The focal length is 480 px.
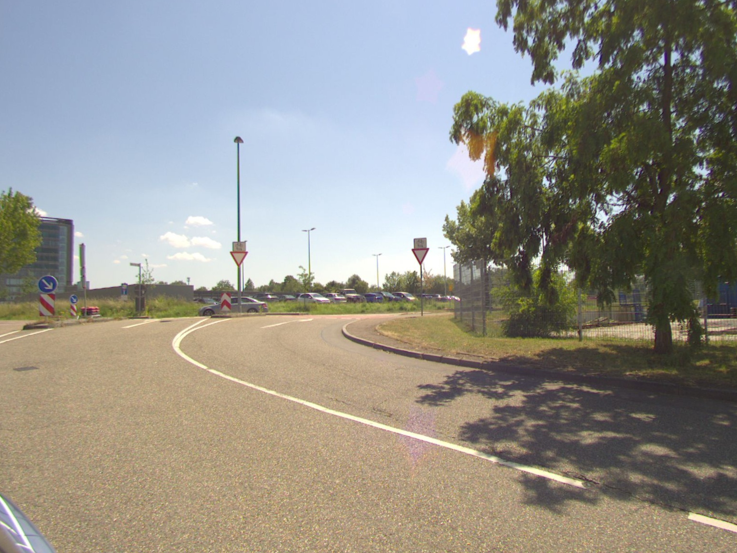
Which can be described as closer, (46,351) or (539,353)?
(539,353)

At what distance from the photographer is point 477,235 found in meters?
28.8

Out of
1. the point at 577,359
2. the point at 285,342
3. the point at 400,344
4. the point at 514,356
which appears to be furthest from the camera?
the point at 285,342

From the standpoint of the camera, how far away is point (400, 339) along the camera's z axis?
38.2 ft

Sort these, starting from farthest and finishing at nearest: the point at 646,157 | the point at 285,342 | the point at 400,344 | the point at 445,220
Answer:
the point at 445,220 > the point at 285,342 > the point at 400,344 > the point at 646,157

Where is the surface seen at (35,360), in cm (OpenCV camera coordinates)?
(-679, 167, 1010)

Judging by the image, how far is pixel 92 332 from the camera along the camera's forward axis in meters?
15.7

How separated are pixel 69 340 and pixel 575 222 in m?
13.2

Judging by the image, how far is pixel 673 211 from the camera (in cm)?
678

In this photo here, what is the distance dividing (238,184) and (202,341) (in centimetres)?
1169

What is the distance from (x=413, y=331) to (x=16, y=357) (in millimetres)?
9471

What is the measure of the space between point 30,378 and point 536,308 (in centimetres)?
1033

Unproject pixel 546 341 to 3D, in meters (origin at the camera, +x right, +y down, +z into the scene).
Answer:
(3.94, 1.40, 10.41)

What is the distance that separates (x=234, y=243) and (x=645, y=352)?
18469 mm

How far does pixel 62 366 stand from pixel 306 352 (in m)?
4.62

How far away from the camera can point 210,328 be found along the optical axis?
1646cm

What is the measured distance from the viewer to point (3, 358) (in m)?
10.6

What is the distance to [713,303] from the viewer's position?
31.8 meters

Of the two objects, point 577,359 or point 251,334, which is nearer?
point 577,359

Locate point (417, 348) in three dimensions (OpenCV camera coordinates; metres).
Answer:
(1.07, 1.52, 10.35)

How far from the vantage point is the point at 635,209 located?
8.61 m

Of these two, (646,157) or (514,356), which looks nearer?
(646,157)

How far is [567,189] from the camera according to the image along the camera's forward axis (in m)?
8.59
